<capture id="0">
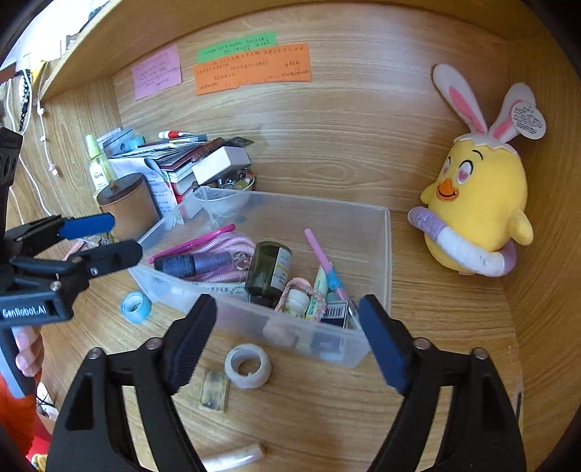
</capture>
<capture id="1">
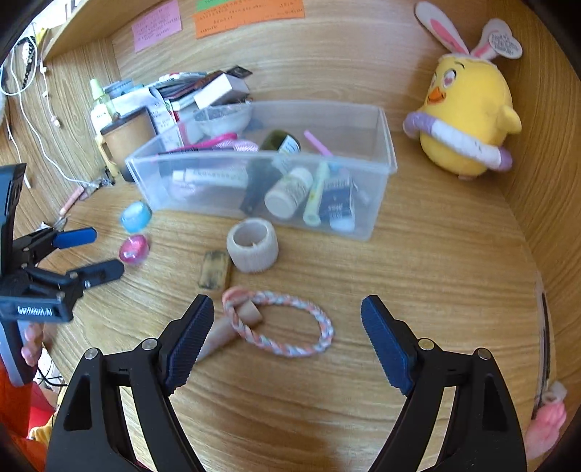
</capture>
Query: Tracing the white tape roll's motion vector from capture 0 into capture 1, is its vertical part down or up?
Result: Up
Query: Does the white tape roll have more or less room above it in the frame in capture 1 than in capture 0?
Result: Less
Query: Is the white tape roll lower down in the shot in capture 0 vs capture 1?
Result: Yes
